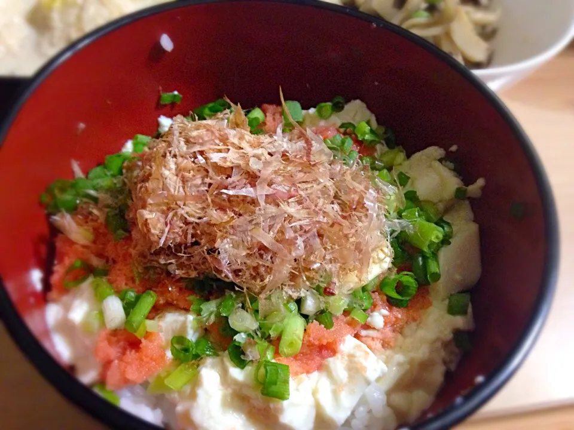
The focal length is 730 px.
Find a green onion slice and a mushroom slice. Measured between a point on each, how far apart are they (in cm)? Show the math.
Green onion slice: at (292, 334), depth ≈ 17.2 cm
Mushroom slice: at (469, 39), depth ≈ 23.5 cm
Difference across the image ≈ 10.2 cm
Depth difference = 23.5 - 17.2 = 6.3 cm
Distance = √(difference across the image² + depth difference²) = √(10.2² + 6.3²) = 12.0 cm
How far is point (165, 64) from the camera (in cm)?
19.5
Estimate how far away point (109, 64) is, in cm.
18.4
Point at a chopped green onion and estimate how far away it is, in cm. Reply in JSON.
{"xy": [140, 310], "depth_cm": 17.3}
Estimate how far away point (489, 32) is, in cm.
24.6
